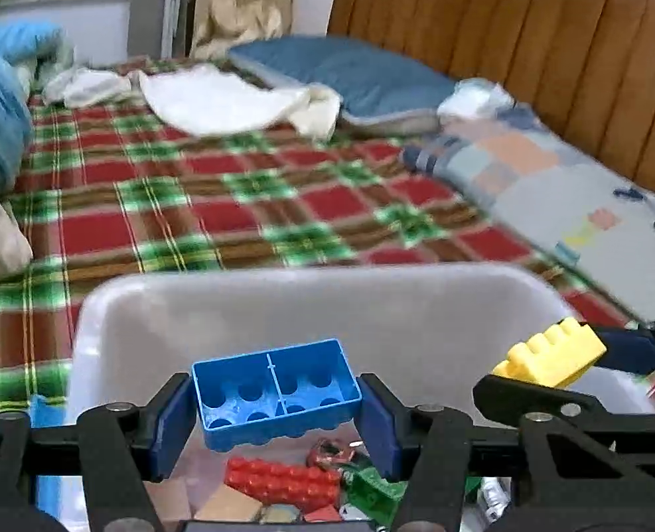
Tell me the distance from the viewpoint to the plaid blanket near (208, 206). No need to be exact. 61 cm
Tell me the distance from the viewpoint to the yellow brick near (549, 352). No need to be exact. 17 cm
Tell me the distance from the viewpoint to pixel (541, 131). No need to be exact. 88 cm
Tell me the distance from the viewpoint to pixel (345, 254). No need to be exact. 56 cm
Tell me the distance from the viewpoint to the white plastic bin near (307, 292). No need to be exact. 26 cm
Tell me the distance from the viewpoint to pixel (326, 12). No need to be exact. 174 cm
Find the distance between pixel (519, 107) and the camera. No need to be exact. 95 cm
